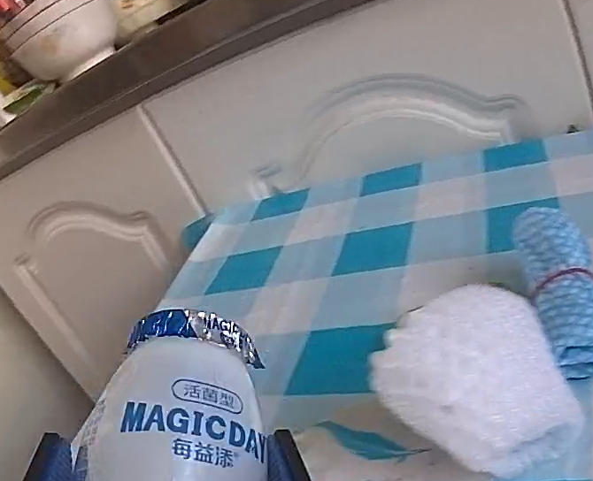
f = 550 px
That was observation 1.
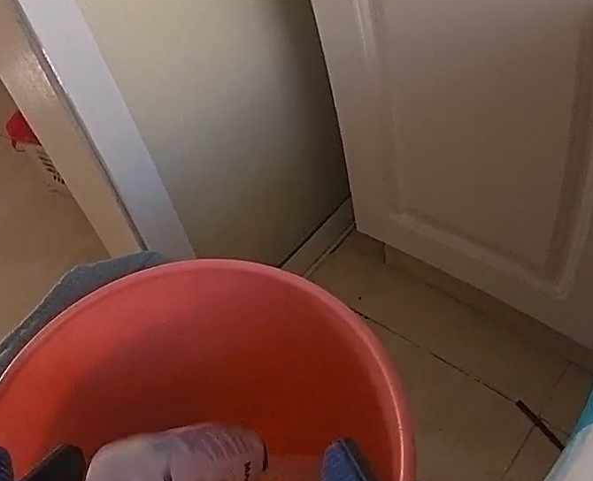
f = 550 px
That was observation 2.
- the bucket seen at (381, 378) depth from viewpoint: 22.5 cm
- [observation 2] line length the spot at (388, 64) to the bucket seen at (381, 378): 44.8 cm
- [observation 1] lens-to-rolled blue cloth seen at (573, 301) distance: 23.2 cm
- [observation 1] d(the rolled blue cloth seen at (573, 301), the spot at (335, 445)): 13.1 cm
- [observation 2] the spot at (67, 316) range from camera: 27.2 cm
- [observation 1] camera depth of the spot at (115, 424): 9.8 cm
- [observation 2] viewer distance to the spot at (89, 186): 65.1 cm
